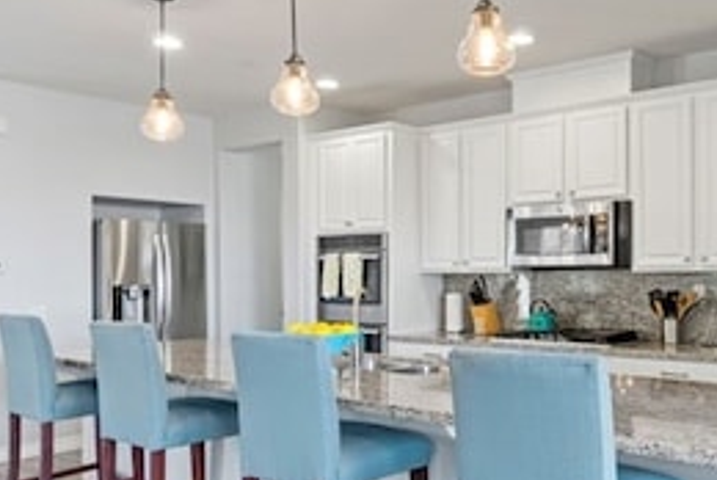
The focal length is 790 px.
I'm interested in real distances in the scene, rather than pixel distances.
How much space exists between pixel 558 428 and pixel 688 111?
3.15 metres

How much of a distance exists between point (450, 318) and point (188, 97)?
2.68 m

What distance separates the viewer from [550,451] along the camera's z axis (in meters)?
1.81

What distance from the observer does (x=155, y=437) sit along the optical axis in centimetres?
318

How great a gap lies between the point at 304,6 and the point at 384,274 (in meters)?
2.13

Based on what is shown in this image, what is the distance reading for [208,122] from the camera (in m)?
7.14

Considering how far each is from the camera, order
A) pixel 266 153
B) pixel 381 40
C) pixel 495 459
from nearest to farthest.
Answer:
pixel 495 459, pixel 381 40, pixel 266 153

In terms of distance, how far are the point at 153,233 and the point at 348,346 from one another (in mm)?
3625

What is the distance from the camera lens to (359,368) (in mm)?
3251

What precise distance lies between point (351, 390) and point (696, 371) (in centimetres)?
213

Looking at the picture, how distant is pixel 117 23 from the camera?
4.58m

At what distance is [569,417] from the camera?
1.77m

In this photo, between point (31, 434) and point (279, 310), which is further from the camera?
point (279, 310)

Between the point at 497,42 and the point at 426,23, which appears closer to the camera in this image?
the point at 497,42

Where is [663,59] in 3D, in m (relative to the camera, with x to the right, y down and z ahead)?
(1.96, -1.15, 4.87)

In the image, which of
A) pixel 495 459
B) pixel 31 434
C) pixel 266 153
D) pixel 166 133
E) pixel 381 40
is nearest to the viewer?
pixel 495 459

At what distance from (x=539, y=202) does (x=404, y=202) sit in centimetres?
112

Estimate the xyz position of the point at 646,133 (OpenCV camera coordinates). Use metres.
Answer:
(1.72, -0.63, 4.52)

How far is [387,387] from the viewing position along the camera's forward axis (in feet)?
9.02

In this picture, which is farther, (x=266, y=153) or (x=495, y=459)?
(x=266, y=153)

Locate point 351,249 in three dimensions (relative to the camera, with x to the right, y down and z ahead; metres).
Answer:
(-0.02, 0.08, 6.07)

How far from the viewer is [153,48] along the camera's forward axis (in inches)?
199

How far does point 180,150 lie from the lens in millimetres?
6961
